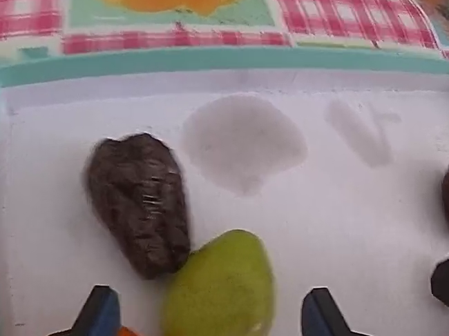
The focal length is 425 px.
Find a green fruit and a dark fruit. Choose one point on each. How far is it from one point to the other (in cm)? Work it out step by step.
Green fruit: at (219, 312), depth ≈ 13.3 cm
Dark fruit: at (140, 202), depth ≈ 14.6 cm
Gap in the image plane ≈ 4.4 cm
Depth gap = 14.6 − 13.3 = 1.3 cm
Straight-line distance = √(gap in the image plane² + depth gap²) = √(4.4² + 1.3²) = 4.6 cm
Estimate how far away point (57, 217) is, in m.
0.165
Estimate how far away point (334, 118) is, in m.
0.213
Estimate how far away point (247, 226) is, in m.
0.180
